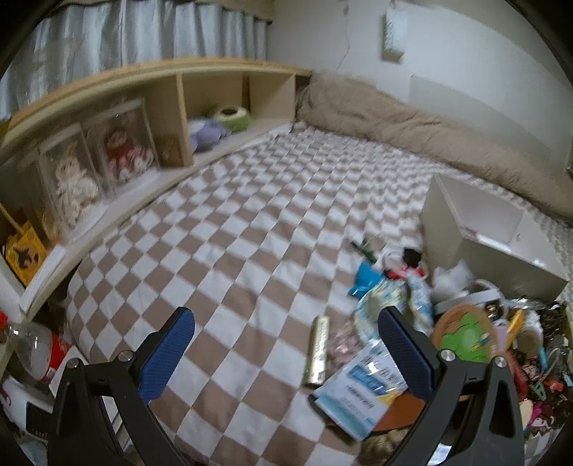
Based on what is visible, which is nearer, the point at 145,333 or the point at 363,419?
the point at 363,419

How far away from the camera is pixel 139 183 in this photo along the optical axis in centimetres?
44.4

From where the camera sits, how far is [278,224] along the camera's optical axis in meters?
0.36

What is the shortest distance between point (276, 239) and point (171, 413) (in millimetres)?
272

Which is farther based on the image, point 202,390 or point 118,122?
point 118,122

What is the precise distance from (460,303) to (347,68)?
1.36 metres

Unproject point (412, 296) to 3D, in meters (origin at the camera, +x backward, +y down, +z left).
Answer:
(-0.203, 0.054, -0.138)

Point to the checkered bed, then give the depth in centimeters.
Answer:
(250,229), 35.0 centimeters

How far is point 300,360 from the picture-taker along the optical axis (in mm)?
199

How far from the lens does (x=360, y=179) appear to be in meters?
0.53

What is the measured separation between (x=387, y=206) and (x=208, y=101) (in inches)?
28.17

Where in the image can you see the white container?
[476, 229]

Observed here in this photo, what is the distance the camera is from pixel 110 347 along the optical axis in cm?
18.2

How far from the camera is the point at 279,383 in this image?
0.18 meters

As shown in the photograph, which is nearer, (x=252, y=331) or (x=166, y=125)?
(x=252, y=331)

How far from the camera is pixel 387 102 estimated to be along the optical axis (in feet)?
2.56

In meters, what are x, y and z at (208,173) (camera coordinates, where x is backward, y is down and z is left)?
(-0.499, -0.178, 0.184)

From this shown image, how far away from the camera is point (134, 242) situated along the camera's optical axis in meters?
0.32

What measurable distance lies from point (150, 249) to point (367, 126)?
96.0 centimetres
